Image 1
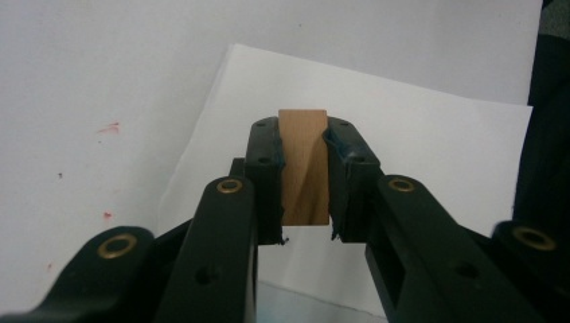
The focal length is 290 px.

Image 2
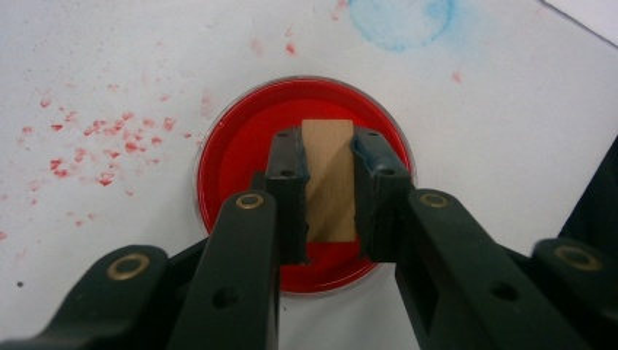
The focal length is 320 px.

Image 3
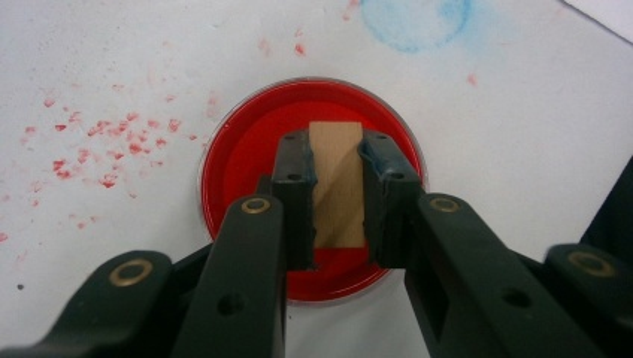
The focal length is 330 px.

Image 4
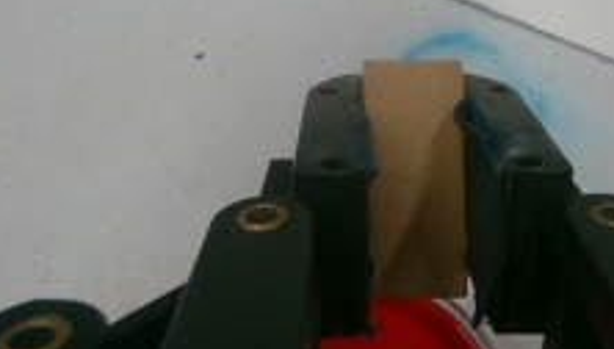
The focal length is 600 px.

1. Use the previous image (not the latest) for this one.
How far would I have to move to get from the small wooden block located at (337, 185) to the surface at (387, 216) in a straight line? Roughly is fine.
Roughly 2 cm.
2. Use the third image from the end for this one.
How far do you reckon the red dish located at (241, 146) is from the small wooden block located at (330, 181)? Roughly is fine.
I get 4 cm.
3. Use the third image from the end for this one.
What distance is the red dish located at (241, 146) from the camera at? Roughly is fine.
That's 12 cm.
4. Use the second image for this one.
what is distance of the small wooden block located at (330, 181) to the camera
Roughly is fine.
The small wooden block located at (330, 181) sits about 10 cm away.
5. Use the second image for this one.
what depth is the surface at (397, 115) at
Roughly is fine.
13 cm.
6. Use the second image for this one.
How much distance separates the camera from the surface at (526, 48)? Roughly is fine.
About 13 cm.
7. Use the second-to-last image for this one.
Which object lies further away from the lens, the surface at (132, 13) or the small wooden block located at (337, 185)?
The surface at (132, 13) is farther.
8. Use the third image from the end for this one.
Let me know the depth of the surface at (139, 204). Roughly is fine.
Roughly 12 cm from the viewpoint.
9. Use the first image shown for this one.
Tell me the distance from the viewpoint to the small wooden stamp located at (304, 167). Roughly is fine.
I'd estimate 10 cm.
